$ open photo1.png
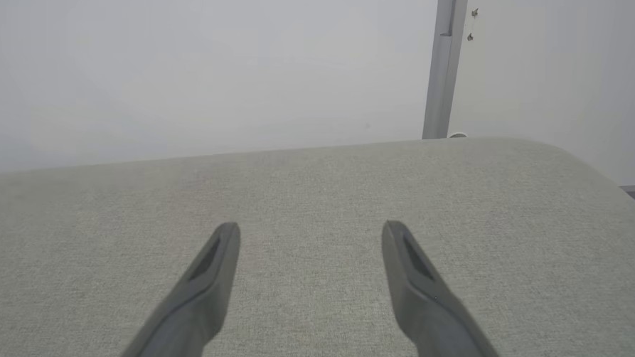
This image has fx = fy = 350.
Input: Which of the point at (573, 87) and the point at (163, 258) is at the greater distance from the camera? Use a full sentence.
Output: Of the point at (573, 87) and the point at (163, 258), the one farther from the camera is the point at (573, 87).
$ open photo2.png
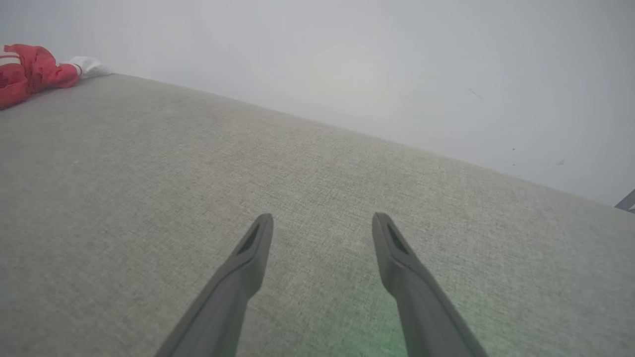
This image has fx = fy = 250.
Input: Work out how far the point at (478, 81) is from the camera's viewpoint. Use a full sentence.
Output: From the viewpoint of this photo, the point at (478, 81) is 12.3 in away.
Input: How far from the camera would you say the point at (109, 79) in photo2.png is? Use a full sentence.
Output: Seen from the camera, the point at (109, 79) in photo2.png lies at a depth of 15.0 in.
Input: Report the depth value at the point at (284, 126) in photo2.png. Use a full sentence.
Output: From where the picture was taken, the point at (284, 126) in photo2.png is about 10.6 in away.
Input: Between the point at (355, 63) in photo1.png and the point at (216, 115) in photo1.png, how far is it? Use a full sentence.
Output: From the point at (216, 115) in photo1.png to the point at (355, 63) in photo1.png it is 9.8 in.
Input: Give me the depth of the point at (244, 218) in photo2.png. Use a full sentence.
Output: The estimated depth of the point at (244, 218) in photo2.png from the camera is 6.5 in.
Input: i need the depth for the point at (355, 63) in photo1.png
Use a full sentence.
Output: The distance from the camera to the point at (355, 63) in photo1.png comes out to 22.1 in.
